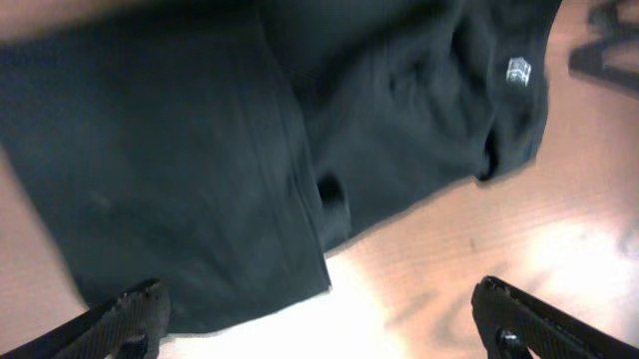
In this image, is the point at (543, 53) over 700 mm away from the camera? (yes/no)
No.

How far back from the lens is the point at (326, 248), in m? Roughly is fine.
The point at (326, 248) has a depth from the camera of 0.24 m.

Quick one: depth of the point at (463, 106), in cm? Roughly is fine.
The point at (463, 106) appears at a camera distance of 26 cm.

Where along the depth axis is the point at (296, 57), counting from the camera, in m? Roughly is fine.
The depth of the point at (296, 57) is 0.22 m.

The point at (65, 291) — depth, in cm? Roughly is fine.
The distance between the lens and the point at (65, 291) is 20 cm.

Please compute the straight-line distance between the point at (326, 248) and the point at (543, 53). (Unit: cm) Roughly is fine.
The vector from the point at (326, 248) to the point at (543, 53) has a length of 26 cm.

